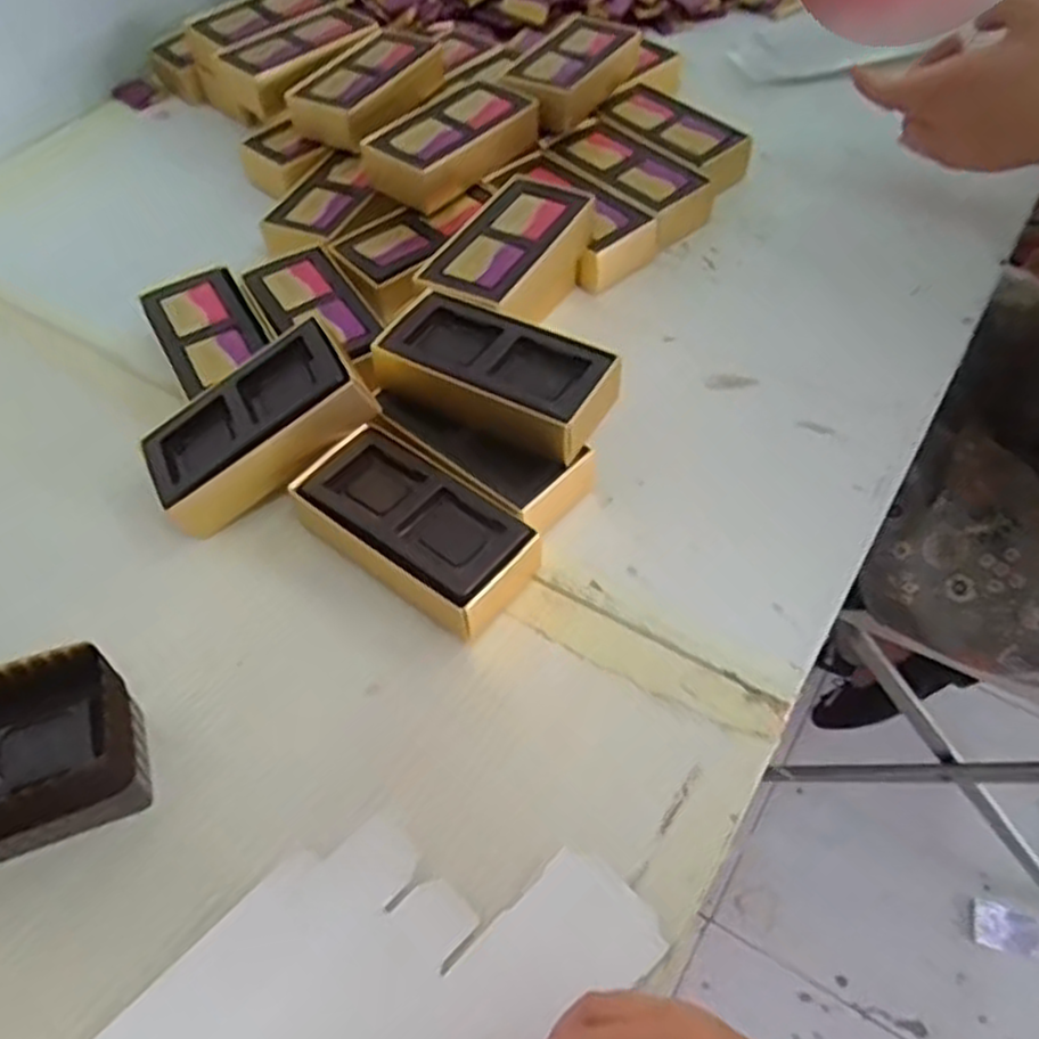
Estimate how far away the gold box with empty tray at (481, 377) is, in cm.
43.7
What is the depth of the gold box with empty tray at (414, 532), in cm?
41.7
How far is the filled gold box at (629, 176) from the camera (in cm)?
59.0
